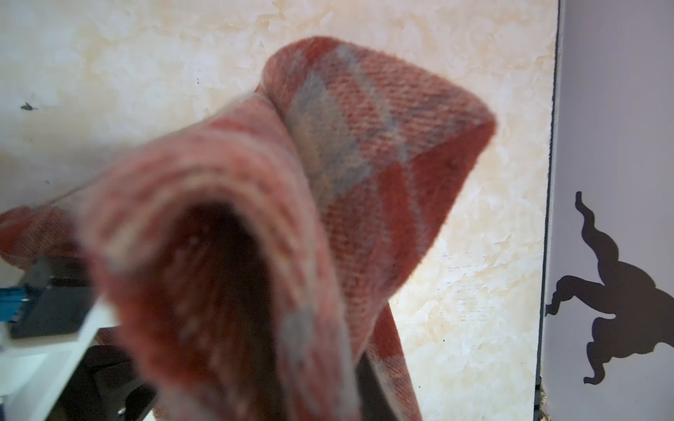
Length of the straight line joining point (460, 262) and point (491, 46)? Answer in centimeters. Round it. It comes to 26 centimeters.
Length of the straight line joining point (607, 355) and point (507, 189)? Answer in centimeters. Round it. It comes to 25 centimeters.
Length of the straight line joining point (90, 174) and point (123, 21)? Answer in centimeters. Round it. It comes to 13 centimeters.
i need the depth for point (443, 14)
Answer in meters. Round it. 0.28 meters or so.
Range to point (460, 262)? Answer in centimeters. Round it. I'd estimate 30 centimeters.
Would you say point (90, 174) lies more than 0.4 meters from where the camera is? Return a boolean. False
